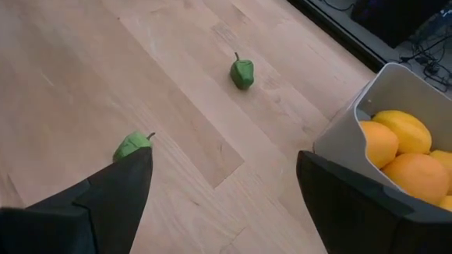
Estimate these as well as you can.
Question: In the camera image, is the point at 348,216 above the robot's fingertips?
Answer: No.

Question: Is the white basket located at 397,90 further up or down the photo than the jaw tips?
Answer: The white basket located at 397,90 is further up in the photo.

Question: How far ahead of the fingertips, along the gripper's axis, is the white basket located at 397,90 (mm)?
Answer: Around 210 millimeters forward.

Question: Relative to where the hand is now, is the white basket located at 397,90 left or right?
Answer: Easy: right.

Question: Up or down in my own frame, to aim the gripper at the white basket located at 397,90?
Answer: It's down.

